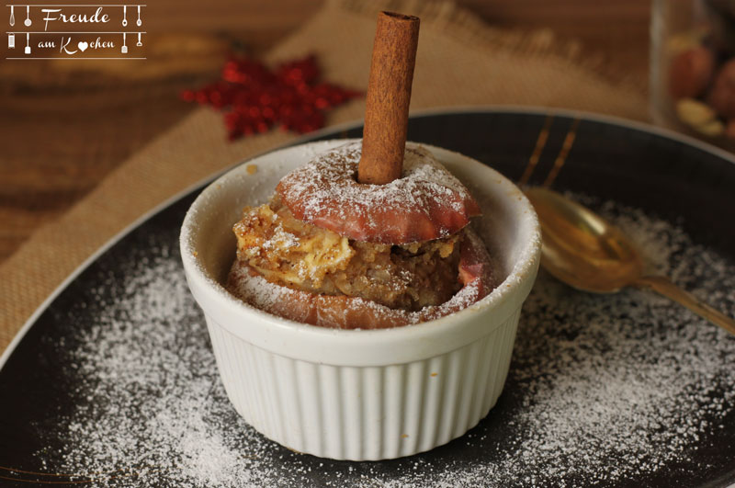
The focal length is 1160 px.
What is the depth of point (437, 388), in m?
0.29
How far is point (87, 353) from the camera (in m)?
0.34
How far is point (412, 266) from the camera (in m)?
0.29
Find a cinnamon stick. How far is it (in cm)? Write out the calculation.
Pixel: (389, 98)
Opposite edges: (378, 183), (400, 14)
Apparent span = √((400 − 378)² + (183 − 14)²) = 170 px
Physical span ≈ 4.2 cm
Distance = focal length × physical span / apparent span = 1160 × 4.2 / 170 = 28.7 cm
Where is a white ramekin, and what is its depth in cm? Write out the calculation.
Pixel: (360, 363)
Opposite edges: (206, 319), (512, 344)
Apparent span = √((512 − 206)² + (344 − 319)²) = 307 px
Physical span ≈ 7.7 cm
Distance = focal length × physical span / apparent span = 1160 × 7.7 / 307 = 29.1 cm
